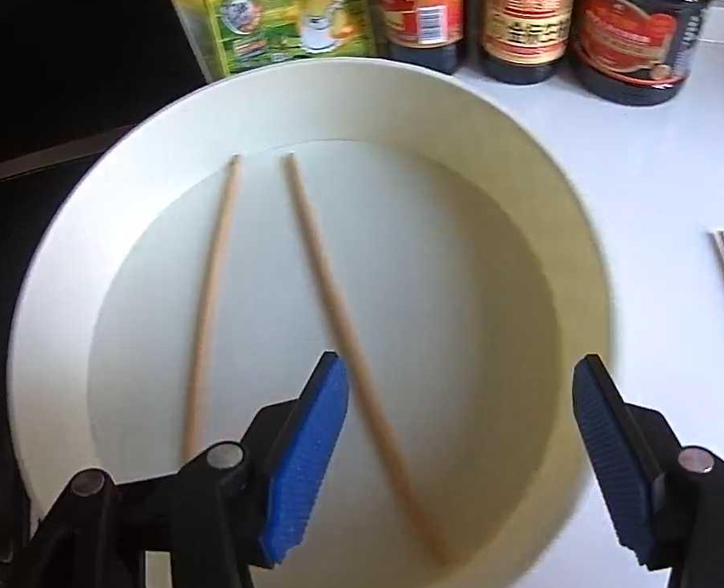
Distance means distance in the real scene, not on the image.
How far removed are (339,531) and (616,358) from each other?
0.456 feet

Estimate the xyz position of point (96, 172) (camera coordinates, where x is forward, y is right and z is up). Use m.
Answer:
(0.251, -0.159, 0.064)

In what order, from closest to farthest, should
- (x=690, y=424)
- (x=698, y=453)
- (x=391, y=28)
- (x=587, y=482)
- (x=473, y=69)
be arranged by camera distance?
(x=698, y=453)
(x=587, y=482)
(x=690, y=424)
(x=391, y=28)
(x=473, y=69)

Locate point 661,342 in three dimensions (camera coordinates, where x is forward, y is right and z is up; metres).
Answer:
(0.230, 0.160, -0.030)

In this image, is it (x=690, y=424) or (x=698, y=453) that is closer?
(x=698, y=453)

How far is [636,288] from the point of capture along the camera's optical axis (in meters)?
0.247

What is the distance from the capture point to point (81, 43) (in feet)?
0.972

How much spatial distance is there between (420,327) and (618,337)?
102 mm

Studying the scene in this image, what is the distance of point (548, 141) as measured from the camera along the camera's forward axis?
305 millimetres

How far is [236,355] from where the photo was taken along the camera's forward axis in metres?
0.248

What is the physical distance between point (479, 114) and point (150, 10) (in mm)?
242

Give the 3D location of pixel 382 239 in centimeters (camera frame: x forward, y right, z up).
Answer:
(26.3, 1.1, 2.9)

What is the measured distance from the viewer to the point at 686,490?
0.063m

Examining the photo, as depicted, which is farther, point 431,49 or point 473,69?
point 473,69

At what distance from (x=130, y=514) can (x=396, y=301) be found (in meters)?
0.185

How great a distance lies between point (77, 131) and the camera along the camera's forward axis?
372 mm

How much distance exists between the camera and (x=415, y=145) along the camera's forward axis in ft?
0.912

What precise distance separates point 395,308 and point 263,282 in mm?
75

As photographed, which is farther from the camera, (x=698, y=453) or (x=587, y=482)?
(x=587, y=482)

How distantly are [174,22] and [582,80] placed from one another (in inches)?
12.11

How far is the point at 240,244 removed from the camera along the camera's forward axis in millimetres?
277

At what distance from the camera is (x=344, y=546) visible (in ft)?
0.650

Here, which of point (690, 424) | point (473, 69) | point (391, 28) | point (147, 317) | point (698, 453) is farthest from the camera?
point (473, 69)
